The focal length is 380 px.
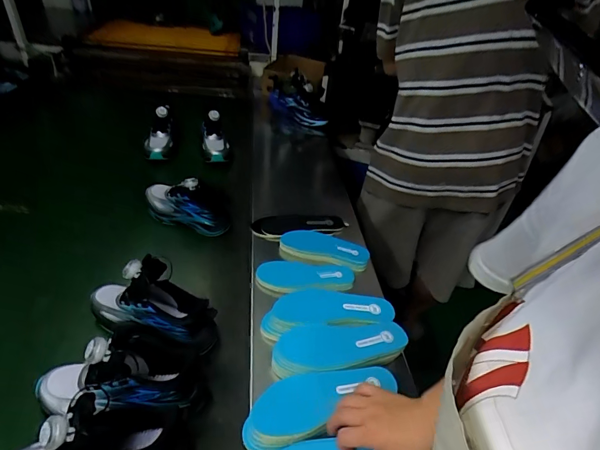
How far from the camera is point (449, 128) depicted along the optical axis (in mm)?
836

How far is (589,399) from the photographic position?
0.174 m

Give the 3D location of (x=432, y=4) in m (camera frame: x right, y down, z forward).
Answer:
(0.271, -0.452, 0.772)

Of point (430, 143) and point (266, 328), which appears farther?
point (430, 143)

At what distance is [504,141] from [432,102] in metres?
0.190

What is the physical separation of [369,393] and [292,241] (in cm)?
36.4

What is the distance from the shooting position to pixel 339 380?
501 mm

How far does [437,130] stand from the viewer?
844 millimetres

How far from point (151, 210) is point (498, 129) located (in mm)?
774

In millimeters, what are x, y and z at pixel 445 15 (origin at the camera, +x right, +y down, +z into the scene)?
(297, -428, 772)

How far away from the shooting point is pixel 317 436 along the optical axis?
456 millimetres

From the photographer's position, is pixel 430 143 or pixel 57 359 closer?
pixel 57 359

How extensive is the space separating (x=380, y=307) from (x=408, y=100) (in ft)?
1.618

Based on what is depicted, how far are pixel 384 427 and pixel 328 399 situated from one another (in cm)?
9.2

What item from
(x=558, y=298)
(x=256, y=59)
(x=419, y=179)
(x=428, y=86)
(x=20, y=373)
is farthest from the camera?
(x=256, y=59)

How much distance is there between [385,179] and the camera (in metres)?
0.949

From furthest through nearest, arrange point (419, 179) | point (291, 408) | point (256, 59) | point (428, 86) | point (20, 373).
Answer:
point (256, 59), point (419, 179), point (428, 86), point (20, 373), point (291, 408)

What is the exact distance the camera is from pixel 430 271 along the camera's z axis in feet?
3.684

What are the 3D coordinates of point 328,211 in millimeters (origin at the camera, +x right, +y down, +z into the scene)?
(116, -54, 1515)

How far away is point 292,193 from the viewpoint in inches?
55.95

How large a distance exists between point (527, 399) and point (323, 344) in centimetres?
35.6

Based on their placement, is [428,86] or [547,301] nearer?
[547,301]

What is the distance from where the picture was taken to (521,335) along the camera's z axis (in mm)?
221
